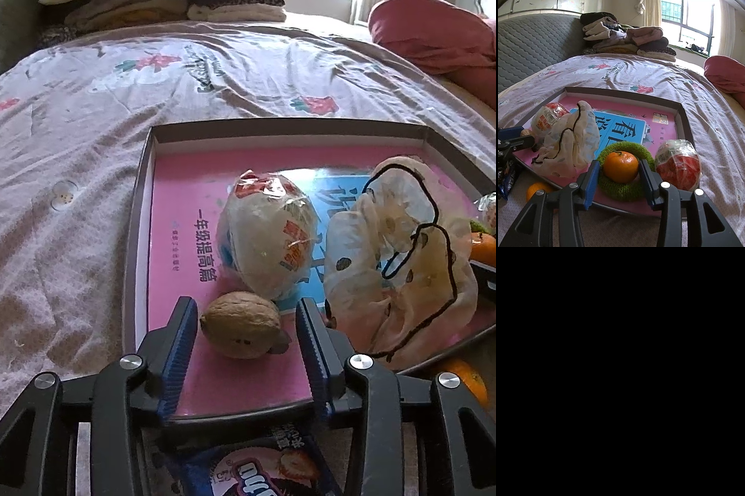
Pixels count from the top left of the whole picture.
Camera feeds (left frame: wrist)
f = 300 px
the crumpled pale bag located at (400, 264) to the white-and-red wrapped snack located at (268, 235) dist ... 0.07 meters
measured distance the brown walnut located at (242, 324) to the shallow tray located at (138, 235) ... 0.09 meters
